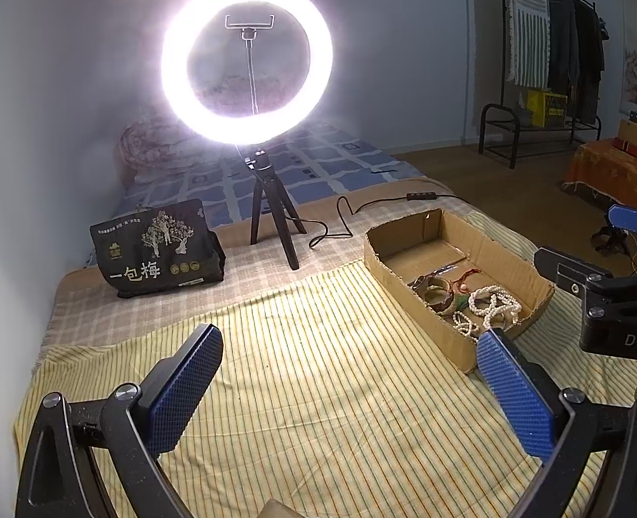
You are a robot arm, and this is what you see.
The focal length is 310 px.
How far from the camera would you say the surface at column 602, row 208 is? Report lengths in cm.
That's 113.0 cm.
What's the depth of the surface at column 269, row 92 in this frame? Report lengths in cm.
Maybe 41.6 cm.
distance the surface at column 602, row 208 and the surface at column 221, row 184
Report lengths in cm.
That's roughly 187.7 cm.
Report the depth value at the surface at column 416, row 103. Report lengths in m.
Roughly 1.834 m.
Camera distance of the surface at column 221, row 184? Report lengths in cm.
Somewhere near 95.7 cm.
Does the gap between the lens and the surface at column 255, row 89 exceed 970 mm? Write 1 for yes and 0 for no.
0
